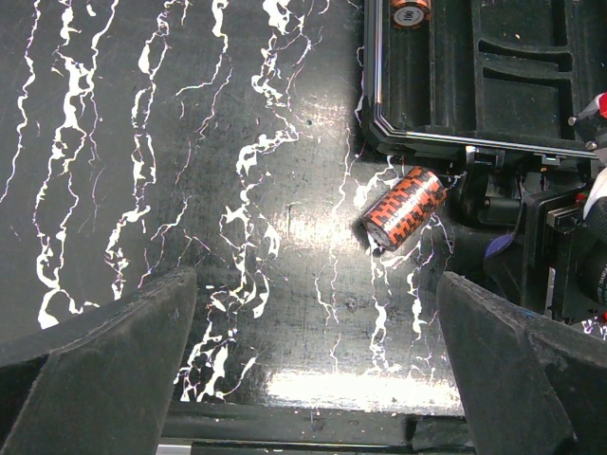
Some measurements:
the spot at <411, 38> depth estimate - 380 millimetres
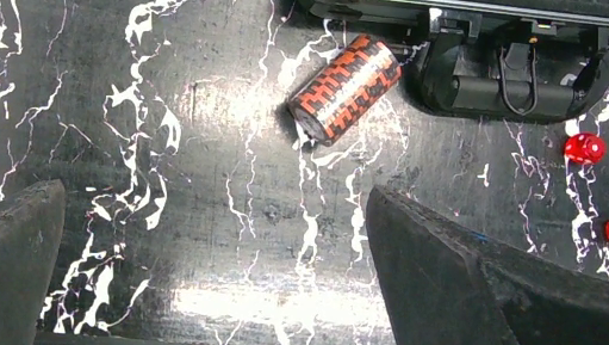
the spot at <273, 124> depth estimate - 351 millimetres
